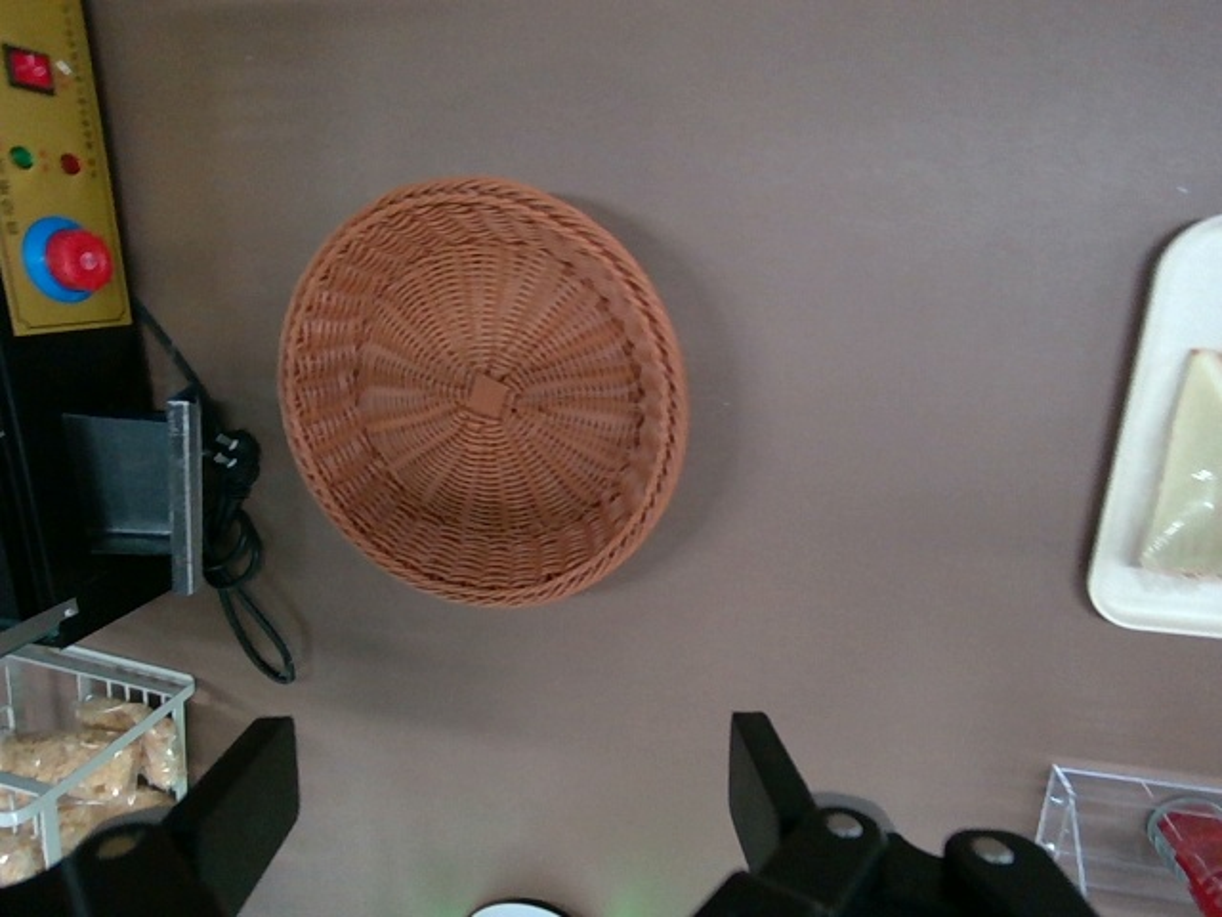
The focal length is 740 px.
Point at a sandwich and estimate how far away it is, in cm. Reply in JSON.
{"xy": [1188, 469], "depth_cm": 46.6}
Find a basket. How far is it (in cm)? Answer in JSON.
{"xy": [480, 392], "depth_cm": 53.9}
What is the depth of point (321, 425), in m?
0.544
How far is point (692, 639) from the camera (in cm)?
57.3
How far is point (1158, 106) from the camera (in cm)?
42.2
